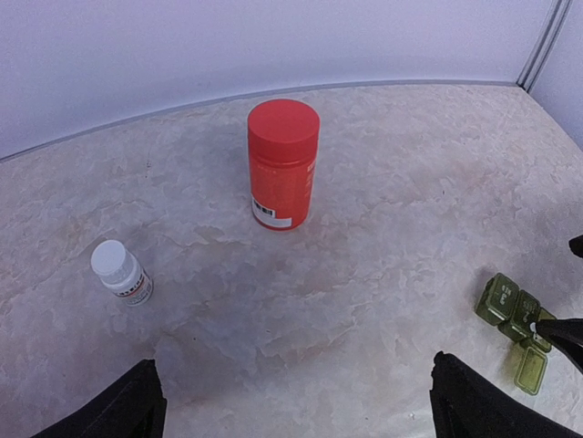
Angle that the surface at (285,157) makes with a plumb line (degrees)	0°
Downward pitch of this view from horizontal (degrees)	55°
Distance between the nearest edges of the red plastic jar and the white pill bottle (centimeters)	10.3 centimeters
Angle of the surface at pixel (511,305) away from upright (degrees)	86°
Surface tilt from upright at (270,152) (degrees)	0°
